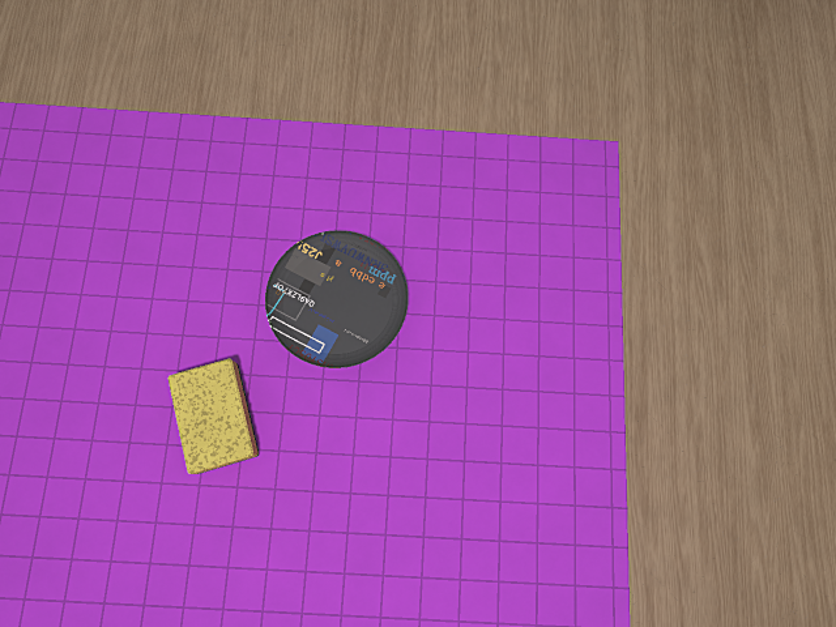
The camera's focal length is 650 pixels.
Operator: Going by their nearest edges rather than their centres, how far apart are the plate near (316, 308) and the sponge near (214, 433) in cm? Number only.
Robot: 5.0
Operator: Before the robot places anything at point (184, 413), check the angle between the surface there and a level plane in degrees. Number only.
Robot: 1
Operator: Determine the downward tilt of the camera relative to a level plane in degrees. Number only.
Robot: 76
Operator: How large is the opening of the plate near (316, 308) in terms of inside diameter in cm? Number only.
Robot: 15.7
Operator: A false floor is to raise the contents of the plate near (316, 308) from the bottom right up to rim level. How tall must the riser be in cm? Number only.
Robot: 1.1
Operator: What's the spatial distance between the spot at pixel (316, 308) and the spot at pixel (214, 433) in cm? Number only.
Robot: 17.1
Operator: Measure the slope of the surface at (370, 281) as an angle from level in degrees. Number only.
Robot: 0
